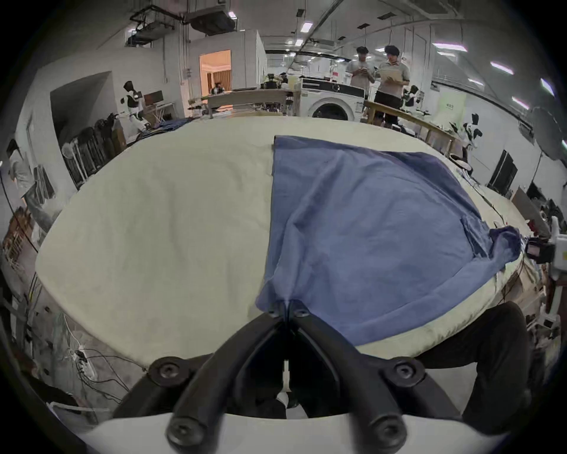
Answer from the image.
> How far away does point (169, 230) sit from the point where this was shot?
8.2 inches.
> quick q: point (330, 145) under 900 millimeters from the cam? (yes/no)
yes
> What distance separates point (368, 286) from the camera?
6.4 inches, roughly.
